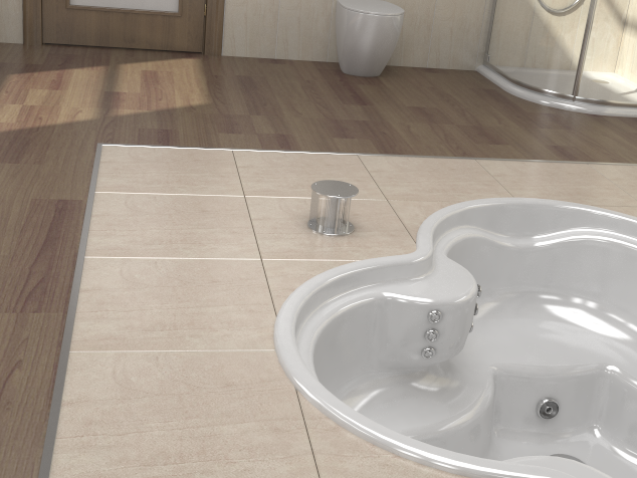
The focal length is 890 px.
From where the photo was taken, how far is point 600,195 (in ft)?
11.1

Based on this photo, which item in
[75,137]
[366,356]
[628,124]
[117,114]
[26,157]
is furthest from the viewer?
[628,124]

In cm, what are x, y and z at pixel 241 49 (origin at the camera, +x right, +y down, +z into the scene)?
(-44, -107, 500)

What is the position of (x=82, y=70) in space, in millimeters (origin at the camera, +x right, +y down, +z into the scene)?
(-1163, -832, 4374)

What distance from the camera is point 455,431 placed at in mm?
2609

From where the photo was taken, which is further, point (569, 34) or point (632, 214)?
point (569, 34)

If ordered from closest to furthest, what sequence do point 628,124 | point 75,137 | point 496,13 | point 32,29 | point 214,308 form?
point 214,308 → point 75,137 → point 628,124 → point 32,29 → point 496,13

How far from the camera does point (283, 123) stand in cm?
387

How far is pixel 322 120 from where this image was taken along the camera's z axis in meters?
3.97

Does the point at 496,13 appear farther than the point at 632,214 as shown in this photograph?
Yes

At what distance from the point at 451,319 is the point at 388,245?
1.04 ft

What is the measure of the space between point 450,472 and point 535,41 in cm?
339

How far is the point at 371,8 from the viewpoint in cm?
463

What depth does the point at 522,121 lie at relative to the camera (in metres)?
4.30

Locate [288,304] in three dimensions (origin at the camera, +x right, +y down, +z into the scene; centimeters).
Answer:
(-8, 17, 228)

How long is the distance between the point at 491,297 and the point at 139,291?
4.65 ft

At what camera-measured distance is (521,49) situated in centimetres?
476

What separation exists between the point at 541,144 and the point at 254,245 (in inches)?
71.8

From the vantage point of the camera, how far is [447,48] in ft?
17.1

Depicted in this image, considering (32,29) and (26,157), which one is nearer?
(26,157)

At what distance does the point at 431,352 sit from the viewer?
260 centimetres

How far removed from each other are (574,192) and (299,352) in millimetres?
1625

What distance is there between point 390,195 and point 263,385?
1.33 meters
